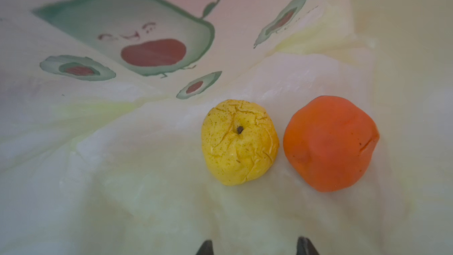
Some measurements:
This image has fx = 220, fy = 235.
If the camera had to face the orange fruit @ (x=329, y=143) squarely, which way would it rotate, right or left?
Right
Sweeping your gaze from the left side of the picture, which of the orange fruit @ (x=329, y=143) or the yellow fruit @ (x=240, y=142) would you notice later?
The orange fruit
